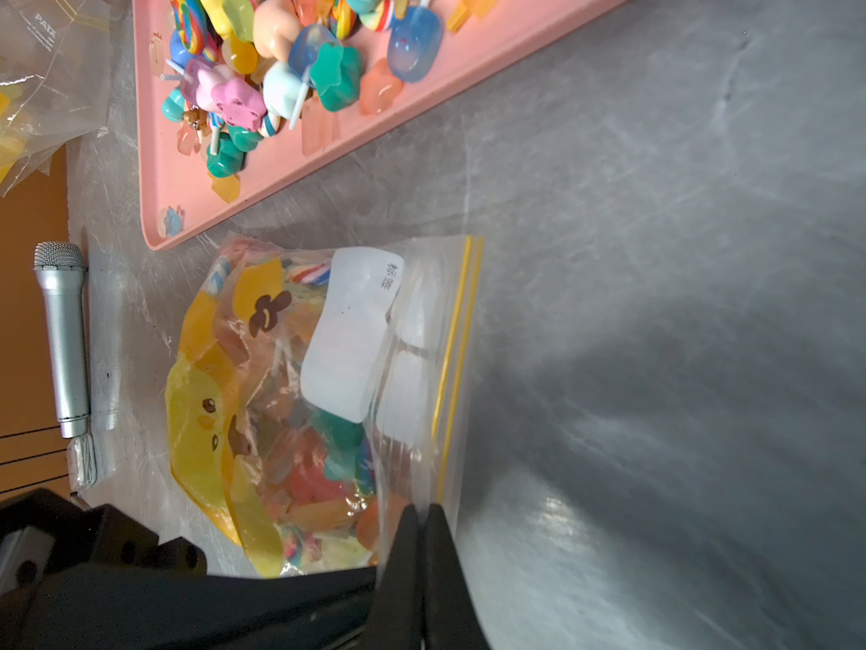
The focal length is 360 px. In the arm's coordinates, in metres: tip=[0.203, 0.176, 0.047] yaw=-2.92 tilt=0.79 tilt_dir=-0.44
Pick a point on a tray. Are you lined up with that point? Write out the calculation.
Tray: pixel (501, 37)
Going straight down, the gripper lands at: (494, 475)
Error right in the picture ≈ 0.004 m
Error up in the picture ≈ 0.134 m
Picture right, in the arm's axes = (cos(yaw), sin(yaw)) = (cos(-2.92), sin(-2.92)) = (-0.976, -0.220)
Picture up, in the arm's axes = (-sin(yaw), cos(yaw)) = (0.220, -0.976)
Move = error right · picture right + error up · picture up = 0.004 · (-0.976, -0.220) + 0.134 · (0.220, -0.976) = (0.026, -0.132) m
New position = tip + move = (0.203, 0.176) + (0.026, -0.132) = (0.229, 0.044) m
Distance to move = √(0.026² + (-0.132)²) = 0.135 m
Lined up (within 0.02 m)? 0.135 ≥ 0.02, so no
